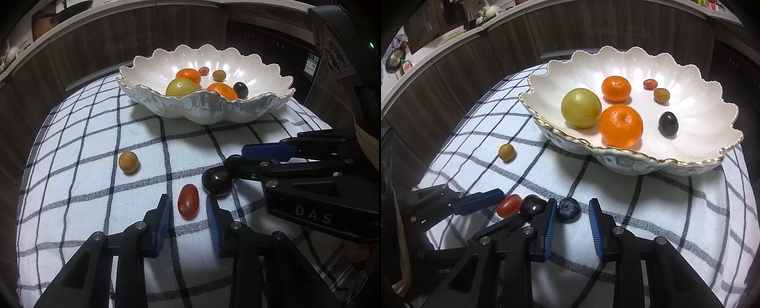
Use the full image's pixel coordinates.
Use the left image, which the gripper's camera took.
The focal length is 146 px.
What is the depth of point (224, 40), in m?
0.65
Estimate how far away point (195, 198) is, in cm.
11.8
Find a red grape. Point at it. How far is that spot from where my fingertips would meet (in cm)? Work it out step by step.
Where the fingertips would meet: pixel (186, 199), depth: about 13.1 cm
Red grape: pixel (188, 204), depth: about 11.3 cm
Forward = object depth - fingertip depth = 11.3 - 13.1 = -1.8 cm
Right of the fingertips: about 0.1 cm
Down from the fingertips: about 0.0 cm
Distance = sqrt(forward^2 + right^2 + down^2) = sqrt((-1.8)^2 + 0.1^2 + 0.0^2) = 1.8 cm
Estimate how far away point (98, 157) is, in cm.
16.1
